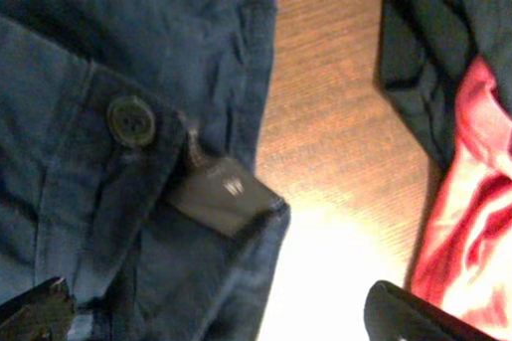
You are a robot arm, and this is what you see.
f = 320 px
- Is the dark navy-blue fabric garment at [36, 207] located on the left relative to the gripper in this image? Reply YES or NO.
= YES
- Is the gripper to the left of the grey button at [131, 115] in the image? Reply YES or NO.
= NO
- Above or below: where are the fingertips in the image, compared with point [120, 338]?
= above
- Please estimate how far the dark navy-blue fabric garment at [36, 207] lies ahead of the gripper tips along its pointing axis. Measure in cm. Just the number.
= 6.5
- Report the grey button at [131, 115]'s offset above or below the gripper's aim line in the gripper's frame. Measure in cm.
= up: 3.2
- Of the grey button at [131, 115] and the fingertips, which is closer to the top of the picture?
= the grey button at [131, 115]
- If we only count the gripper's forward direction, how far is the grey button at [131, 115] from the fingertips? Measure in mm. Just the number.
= 89
